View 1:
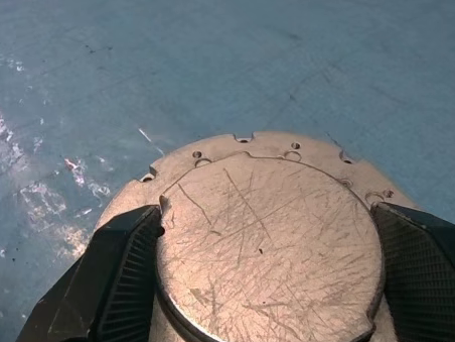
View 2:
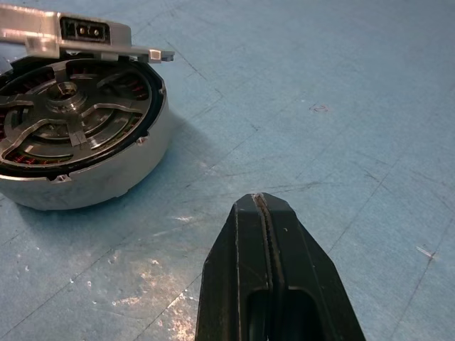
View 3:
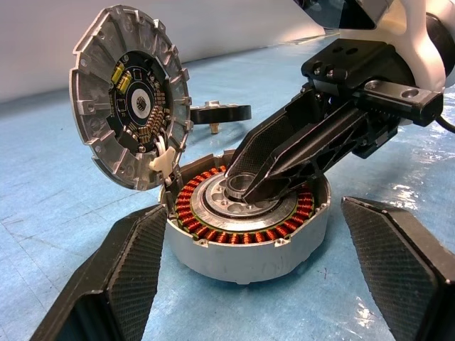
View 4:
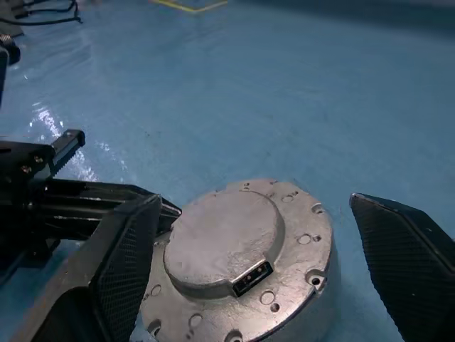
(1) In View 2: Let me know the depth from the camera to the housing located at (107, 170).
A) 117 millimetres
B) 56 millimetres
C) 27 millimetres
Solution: A
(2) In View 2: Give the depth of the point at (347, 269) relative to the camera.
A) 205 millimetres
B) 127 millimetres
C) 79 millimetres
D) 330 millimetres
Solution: B
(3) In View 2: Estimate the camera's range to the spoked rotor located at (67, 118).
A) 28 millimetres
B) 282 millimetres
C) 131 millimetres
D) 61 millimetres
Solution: C
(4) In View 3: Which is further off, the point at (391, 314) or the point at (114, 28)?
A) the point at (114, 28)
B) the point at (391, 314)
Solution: A
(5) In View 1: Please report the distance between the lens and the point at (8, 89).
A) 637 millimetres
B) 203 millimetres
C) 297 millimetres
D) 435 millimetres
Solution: B
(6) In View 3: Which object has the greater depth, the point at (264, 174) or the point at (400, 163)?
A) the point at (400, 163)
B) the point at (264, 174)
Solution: A
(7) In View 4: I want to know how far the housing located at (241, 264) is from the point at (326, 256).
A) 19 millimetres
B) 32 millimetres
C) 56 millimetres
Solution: B
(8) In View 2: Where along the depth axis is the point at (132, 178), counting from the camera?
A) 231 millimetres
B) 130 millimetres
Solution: B
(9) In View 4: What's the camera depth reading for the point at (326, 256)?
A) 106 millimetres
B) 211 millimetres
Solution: A
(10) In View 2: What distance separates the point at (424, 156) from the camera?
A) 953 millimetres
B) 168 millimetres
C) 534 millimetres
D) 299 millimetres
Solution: B
